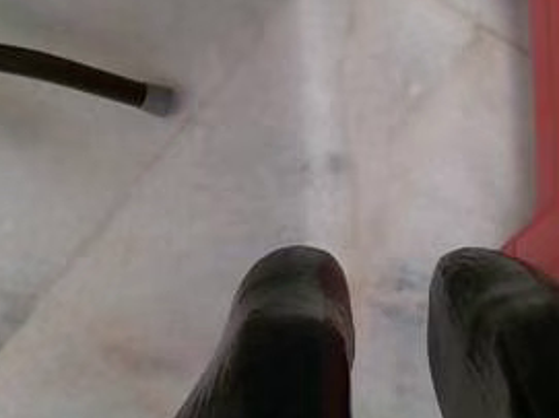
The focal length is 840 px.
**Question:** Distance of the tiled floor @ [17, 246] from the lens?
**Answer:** 0.692 metres

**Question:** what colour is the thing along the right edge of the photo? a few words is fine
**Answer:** red

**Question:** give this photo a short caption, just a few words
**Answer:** gripper tips above a pale floor

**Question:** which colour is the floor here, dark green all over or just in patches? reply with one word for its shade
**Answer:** pale

